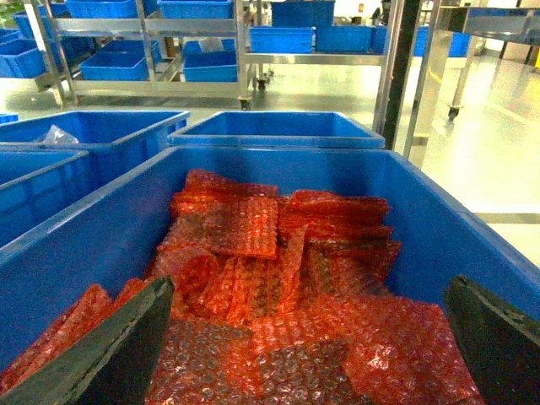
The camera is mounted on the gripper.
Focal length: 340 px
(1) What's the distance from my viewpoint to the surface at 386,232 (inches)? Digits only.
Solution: 17.0
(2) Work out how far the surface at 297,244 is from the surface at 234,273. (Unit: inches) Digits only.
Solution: 3.2
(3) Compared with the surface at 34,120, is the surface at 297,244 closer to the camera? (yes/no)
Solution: yes
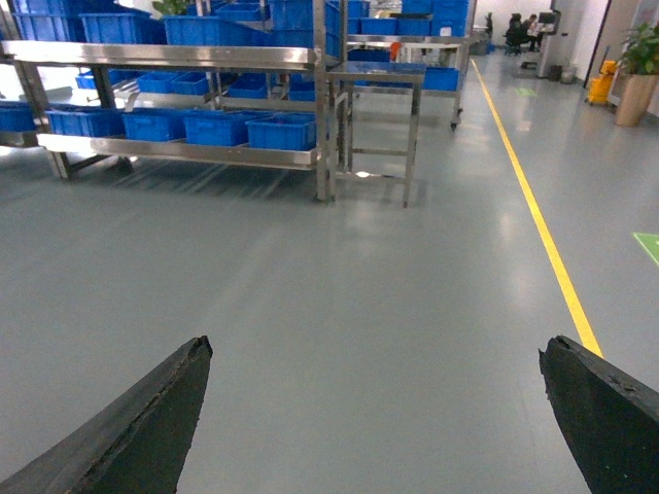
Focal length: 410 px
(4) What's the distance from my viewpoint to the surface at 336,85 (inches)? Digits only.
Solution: 93.4
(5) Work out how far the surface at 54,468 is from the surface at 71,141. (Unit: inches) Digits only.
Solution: 126.4
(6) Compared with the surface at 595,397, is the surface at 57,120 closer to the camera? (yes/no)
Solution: no
